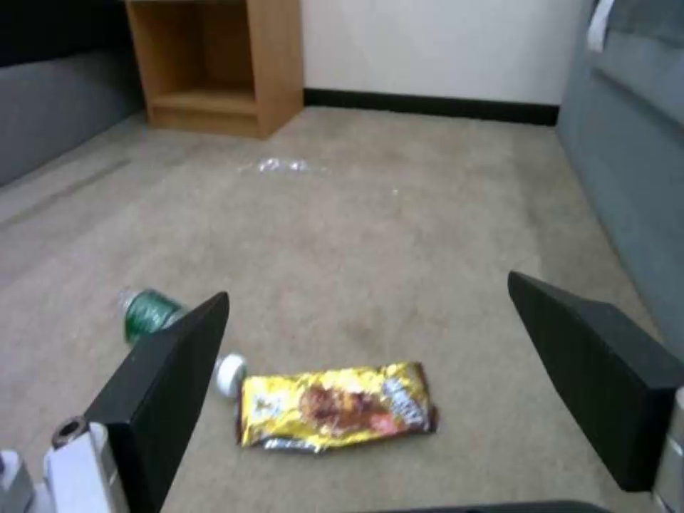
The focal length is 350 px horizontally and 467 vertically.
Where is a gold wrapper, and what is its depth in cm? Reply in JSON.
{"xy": [317, 412], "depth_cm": 35.8}
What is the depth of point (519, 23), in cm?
100.7
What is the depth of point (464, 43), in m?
1.06
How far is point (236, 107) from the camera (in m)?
1.00
